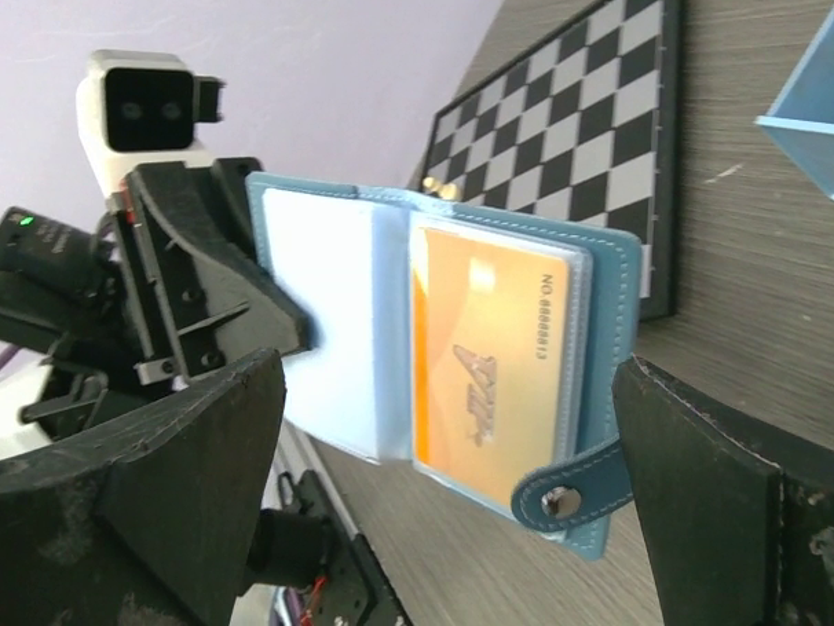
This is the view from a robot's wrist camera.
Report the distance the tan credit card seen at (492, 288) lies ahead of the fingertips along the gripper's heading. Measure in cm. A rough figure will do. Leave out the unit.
3
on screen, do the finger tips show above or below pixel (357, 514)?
Above
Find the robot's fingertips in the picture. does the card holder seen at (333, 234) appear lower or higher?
Higher
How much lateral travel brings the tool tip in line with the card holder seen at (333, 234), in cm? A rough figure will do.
left by 4
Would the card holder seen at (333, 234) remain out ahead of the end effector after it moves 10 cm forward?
No
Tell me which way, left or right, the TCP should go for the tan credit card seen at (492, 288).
right
